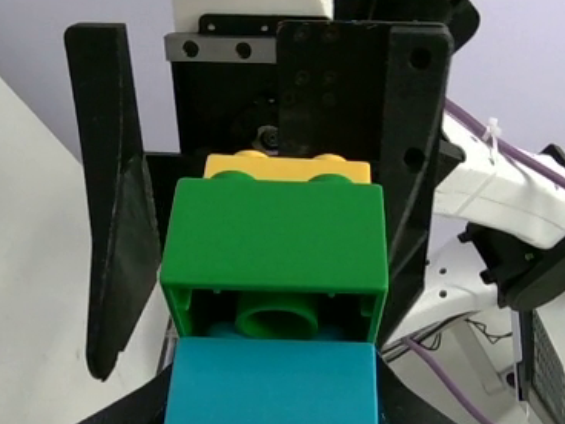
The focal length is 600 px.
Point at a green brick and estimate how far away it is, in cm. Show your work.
Position in the image: (294, 248)
Edge pixels: (165, 253), (386, 260)
Apparent size = √((386 - 165)² + (260 - 253)²) = 221 px
Real size ≈ 3.2 cm
Distance = focal length × real size / apparent size = 600 × 3.2 / 221 = 8.7 cm
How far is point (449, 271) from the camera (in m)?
0.540
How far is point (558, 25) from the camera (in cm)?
71.0
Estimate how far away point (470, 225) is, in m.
0.537
